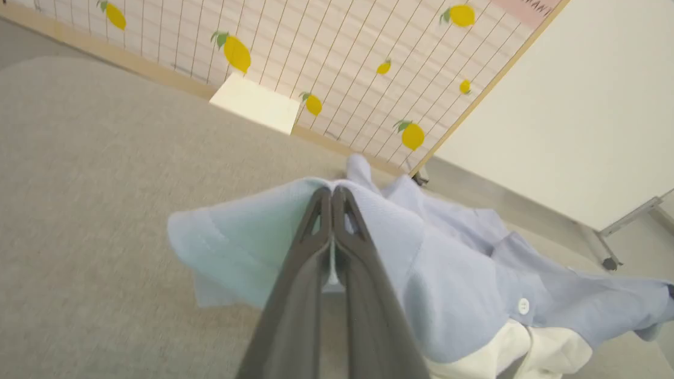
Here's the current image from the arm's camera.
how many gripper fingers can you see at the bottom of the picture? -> two
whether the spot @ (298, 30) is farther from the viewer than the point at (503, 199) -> No.
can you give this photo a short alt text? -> light blue garment near a lemon-patterned grid
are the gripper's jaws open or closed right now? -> closed on the fabric
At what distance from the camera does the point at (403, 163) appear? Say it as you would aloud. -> One hundred six centimetres.
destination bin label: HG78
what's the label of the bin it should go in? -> HG78
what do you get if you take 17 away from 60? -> taking 17 away from 60 leaves 43.
